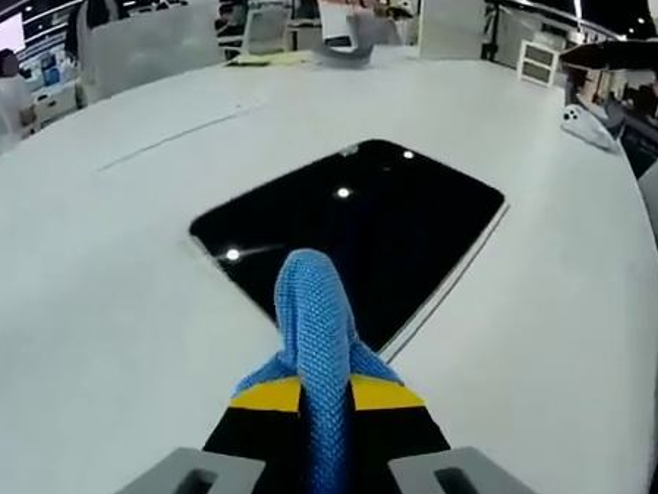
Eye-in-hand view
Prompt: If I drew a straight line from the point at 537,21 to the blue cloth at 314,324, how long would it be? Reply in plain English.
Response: I get 6.894 meters.

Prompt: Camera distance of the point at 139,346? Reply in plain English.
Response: 0.141 meters.

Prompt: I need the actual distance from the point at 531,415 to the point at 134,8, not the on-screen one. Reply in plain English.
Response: ~7.247 meters

